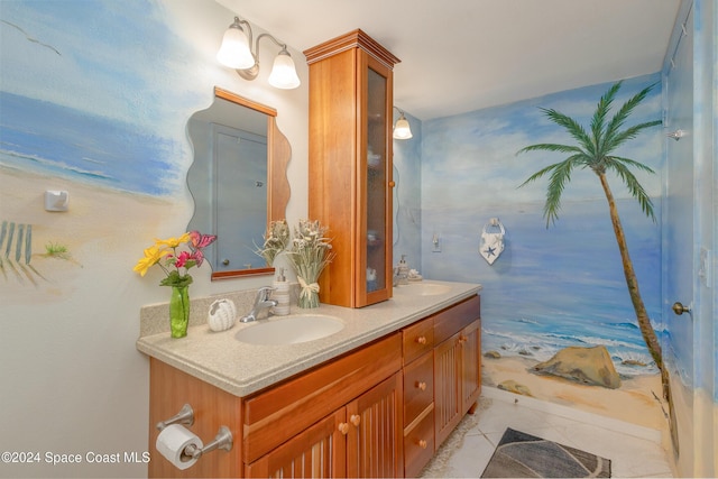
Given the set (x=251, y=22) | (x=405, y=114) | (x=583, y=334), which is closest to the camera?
(x=251, y=22)

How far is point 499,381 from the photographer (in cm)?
258

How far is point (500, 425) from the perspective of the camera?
7.30 feet

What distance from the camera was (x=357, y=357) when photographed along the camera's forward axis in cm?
123

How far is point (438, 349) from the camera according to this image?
179 cm

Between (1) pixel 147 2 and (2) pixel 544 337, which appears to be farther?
(2) pixel 544 337

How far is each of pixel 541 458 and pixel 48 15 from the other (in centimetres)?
293

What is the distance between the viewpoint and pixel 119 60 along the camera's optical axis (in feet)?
3.79

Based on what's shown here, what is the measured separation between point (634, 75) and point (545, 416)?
7.76 ft

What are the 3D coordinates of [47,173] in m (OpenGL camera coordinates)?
(-0.95, 0.20, -1.01)

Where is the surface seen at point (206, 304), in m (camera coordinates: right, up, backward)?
(-0.64, -0.28, -1.40)

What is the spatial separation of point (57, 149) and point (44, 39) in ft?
1.09

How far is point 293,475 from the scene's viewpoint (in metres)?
0.99

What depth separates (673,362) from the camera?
5.67 ft

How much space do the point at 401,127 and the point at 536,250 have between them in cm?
135

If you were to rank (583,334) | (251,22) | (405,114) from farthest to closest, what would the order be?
(405,114)
(583,334)
(251,22)

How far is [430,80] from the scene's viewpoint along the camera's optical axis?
2209mm

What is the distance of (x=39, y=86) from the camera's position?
0.99 m

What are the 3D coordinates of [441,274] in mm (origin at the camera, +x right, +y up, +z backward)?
(712, -300, -2854)

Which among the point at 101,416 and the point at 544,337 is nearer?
the point at 101,416

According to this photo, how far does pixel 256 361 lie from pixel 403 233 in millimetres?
1918

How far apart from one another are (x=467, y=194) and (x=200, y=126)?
2065 millimetres

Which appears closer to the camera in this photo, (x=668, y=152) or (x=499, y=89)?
(x=668, y=152)
